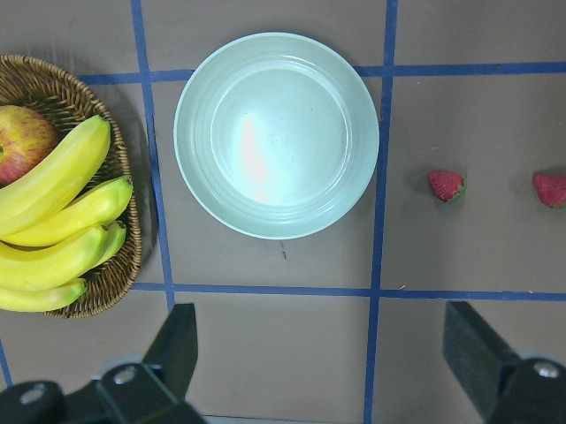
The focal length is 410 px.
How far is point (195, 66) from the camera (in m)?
0.406
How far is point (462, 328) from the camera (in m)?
0.128
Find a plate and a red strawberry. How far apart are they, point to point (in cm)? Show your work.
Plate: at (276, 130), depth ≈ 41.3 cm
Red strawberry: at (447, 183), depth ≈ 39.5 cm
Gap in the image plane ≈ 17.3 cm
Depth gap = 41.3 − 39.5 = 1.8 cm
Straight-line distance = √(gap in the image plane² + depth gap²) = √(17.3² + 1.8²) = 17.4 cm
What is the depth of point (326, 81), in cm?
39.1
